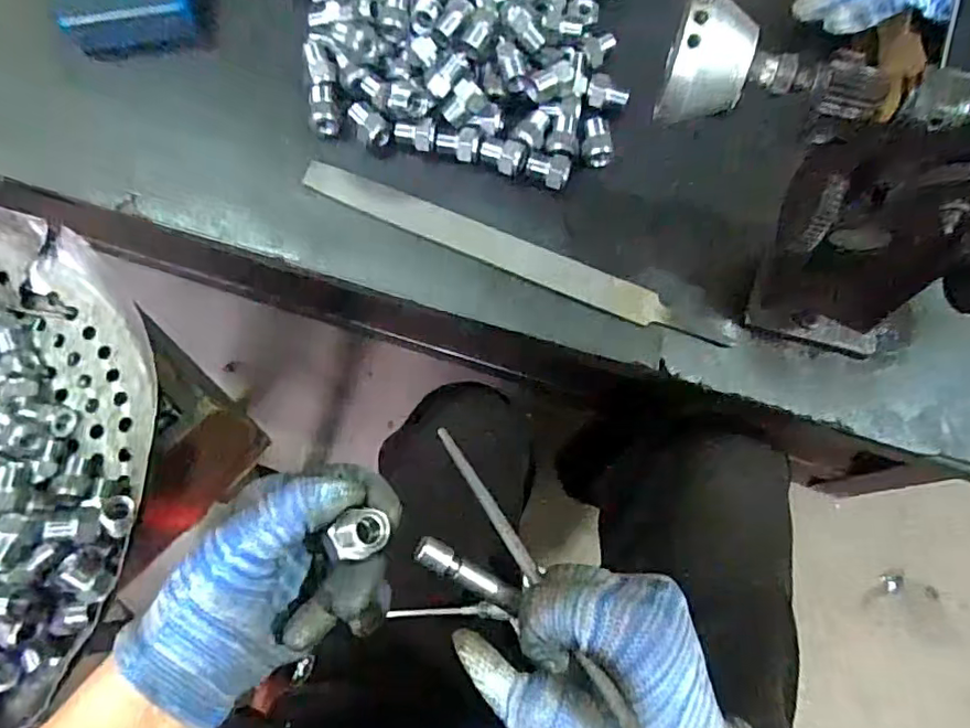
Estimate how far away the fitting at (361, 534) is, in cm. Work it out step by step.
Endpoints: (324, 535), (390, 535)
Actual size: about 2.9 cm
Apparent size = 390 - 324 = 66 px
Focal length: about 630 px
Depth = focal length * actual size / apparent size = 630 * 2.9 / 66 = 27.7 cm
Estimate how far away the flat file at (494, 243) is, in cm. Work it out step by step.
Endpoints: (304, 172), (733, 343)
Actual size: about 30.1 cm
Apparent size = sqrt((733 - 304)^2 + (343 - 172)^2) = 462 px
Depth = focal length * actual size / apparent size = 630 * 30.1 / 462 = 41.0 cm
